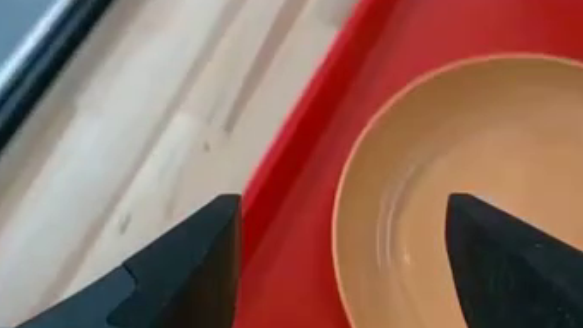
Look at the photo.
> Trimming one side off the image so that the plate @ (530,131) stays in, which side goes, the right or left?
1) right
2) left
2
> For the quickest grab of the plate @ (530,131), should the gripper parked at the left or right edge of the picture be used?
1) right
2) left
1
